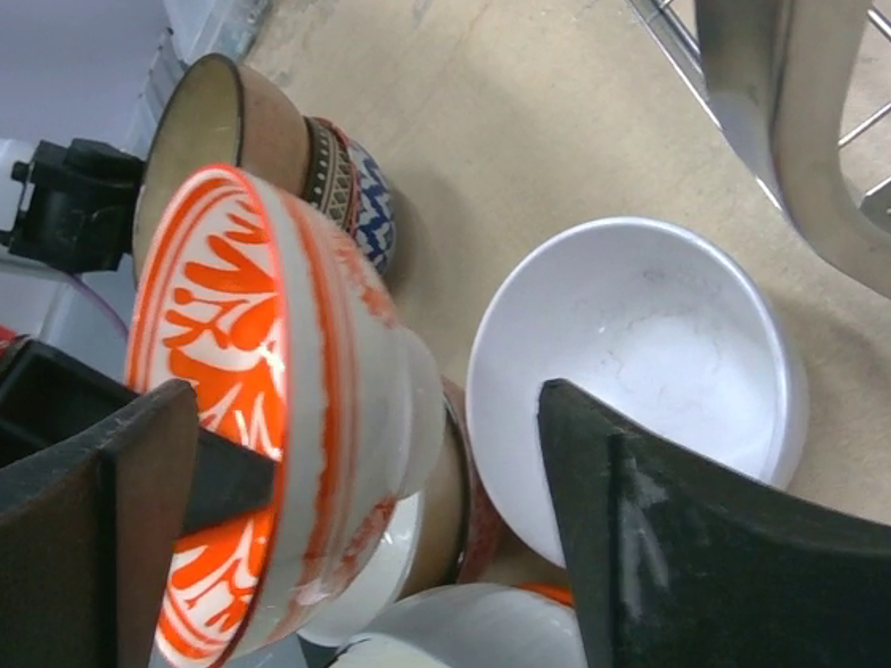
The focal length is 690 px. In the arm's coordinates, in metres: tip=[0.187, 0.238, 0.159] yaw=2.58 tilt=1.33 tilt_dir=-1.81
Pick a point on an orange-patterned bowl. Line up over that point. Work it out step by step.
Orange-patterned bowl: pixel (346, 363)
Going straight down, the gripper lands at: (712, 434)
Offset right in the picture ≈ 0.019 m, ignoring height (the point only appears left of the landing spot because of the viewpoint)
Offset up in the picture ≈ 0.000 m
Picture right, in the arm's axes = (cos(yaw), sin(yaw)) = (cos(2.58), sin(2.58)) = (-0.846, 0.533)
Picture up, in the arm's axes = (-sin(yaw), cos(yaw)) = (-0.533, -0.846)
Move = offset right · picture right + offset up · picture up = 0.019 · (-0.846, 0.533) + 0.000 · (-0.533, -0.846) = (-0.016, 0.010) m
Goal = tip + move = (0.187, 0.238) + (-0.016, 0.010) = (0.171, 0.248) m
Length of the move = √((-0.016)² + 0.010²) = 0.019 m
Already lined up (within 0.02 m)? 0.019 < 0.02, so yes
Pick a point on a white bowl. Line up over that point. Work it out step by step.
White bowl: pixel (627, 312)
Going straight down, the gripper lands at: (712, 434)
Offset right in the picture ≈ -0.017 m
Offset up in the picture ≈ 0.045 m
Picture right, in the arm's axes = (cos(yaw), sin(yaw)) = (cos(2.58), sin(2.58)) = (-0.846, 0.533)
Picture up, in the arm's axes = (-sin(yaw), cos(yaw)) = (-0.533, -0.846)
Move = offset right · picture right + offset up · picture up = -0.017 · (-0.846, 0.533) + 0.045 · (-0.533, -0.846) = (-0.010, -0.047) m
Goal = tip + move = (0.187, 0.238) + (-0.010, -0.047) = (0.177, 0.191) m
Length of the move = √((-0.010)² + (-0.047)²) = 0.048 m
Already lined up (within 0.02 m)? 0.048 ≥ 0.02, so no
